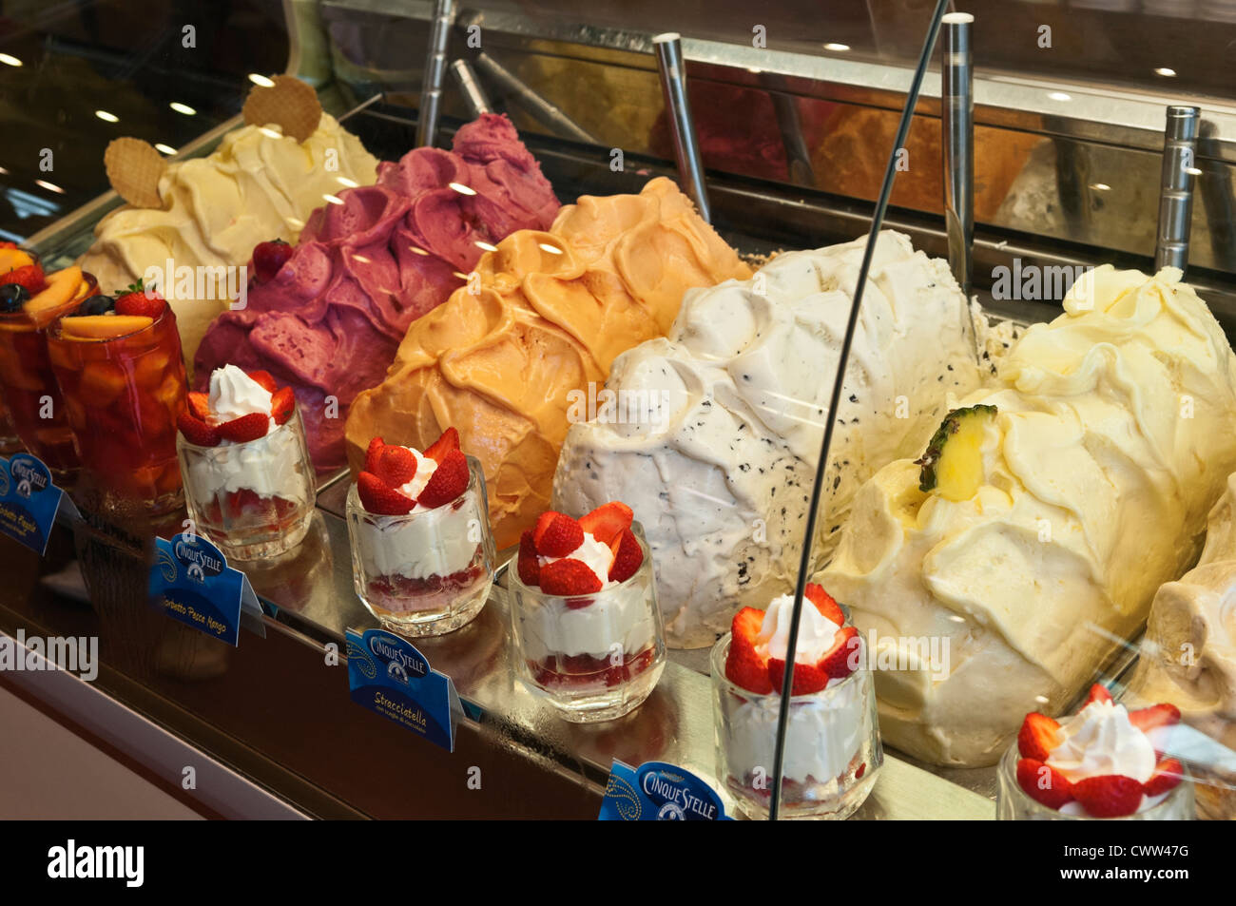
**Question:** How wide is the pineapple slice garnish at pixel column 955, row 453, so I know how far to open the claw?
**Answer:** 3 cm.

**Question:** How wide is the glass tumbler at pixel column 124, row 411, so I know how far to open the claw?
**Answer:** 7 cm.

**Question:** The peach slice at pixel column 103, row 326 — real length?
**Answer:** 6 cm.

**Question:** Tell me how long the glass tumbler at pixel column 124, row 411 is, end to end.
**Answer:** 12 cm.

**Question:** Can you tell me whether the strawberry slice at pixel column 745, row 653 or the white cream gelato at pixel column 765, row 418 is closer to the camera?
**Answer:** The strawberry slice.

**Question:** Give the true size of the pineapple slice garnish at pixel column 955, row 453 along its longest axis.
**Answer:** 5 cm.

